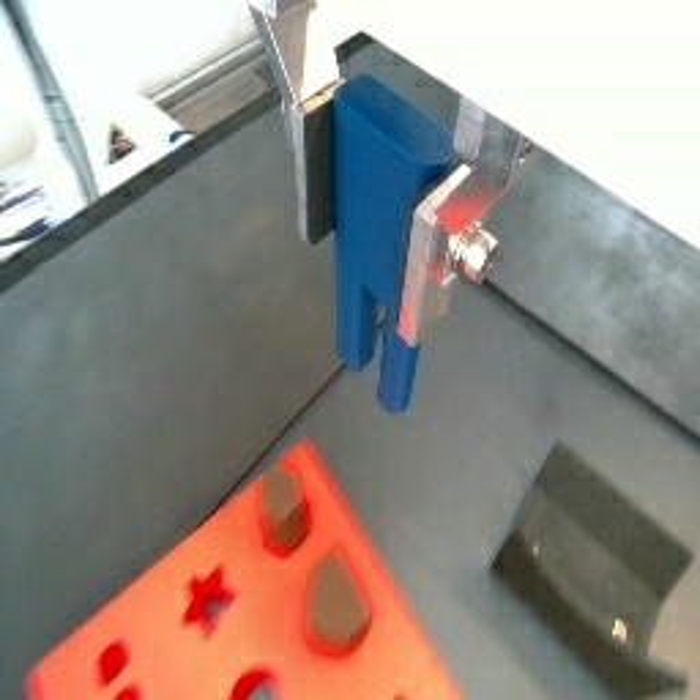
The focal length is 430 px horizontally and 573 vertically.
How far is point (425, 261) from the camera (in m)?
0.110
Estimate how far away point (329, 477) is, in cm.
41.7
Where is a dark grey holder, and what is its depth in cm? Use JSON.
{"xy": [581, 553], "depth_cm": 37.4}
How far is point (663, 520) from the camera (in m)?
0.395
